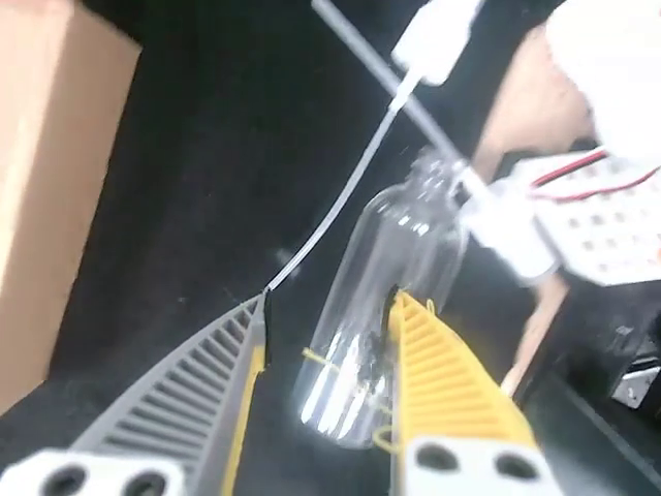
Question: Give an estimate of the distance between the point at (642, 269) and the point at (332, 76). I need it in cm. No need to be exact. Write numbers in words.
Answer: fourteen centimetres

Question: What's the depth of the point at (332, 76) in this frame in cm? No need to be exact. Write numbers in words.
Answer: twenty centimetres

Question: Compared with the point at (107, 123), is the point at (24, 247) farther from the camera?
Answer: nope

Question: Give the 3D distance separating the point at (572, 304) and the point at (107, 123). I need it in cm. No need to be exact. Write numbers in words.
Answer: twenty-one centimetres

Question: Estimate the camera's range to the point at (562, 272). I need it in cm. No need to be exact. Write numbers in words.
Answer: twenty centimetres

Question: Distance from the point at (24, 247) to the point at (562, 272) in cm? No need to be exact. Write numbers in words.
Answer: twenty-one centimetres

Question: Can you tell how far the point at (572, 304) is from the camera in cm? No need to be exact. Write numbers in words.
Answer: twenty centimetres

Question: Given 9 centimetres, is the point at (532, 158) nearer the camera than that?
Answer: nope

